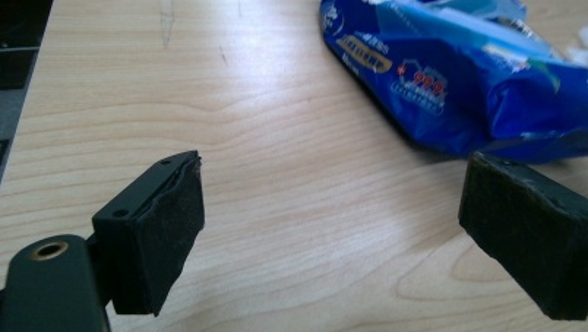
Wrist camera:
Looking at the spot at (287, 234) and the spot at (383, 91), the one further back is the spot at (383, 91).
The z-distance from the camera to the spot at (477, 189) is 9.0 cm.
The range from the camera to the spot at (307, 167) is 16.2 cm.
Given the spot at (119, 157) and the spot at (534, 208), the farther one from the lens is the spot at (119, 157).
